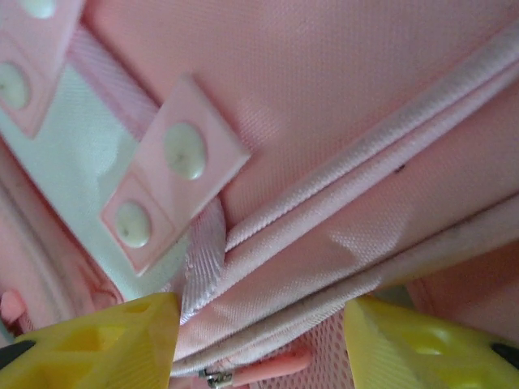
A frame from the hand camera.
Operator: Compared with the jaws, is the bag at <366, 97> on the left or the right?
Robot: In this image, the bag at <366, 97> sits on the gripper's right.
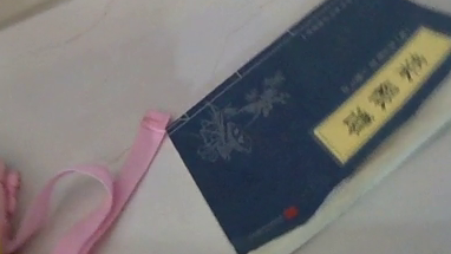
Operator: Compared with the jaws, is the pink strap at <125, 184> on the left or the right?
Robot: In this image, the pink strap at <125, 184> sits on the gripper's left.
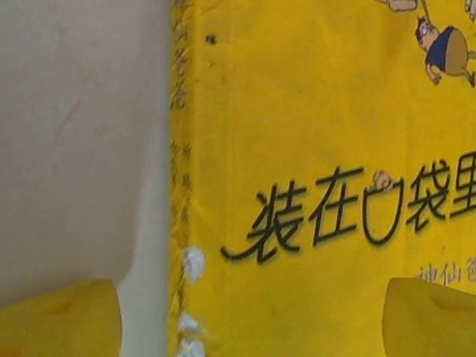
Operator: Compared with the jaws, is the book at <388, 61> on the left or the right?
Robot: In this image, the book at <388, 61> sits on the gripper's right.
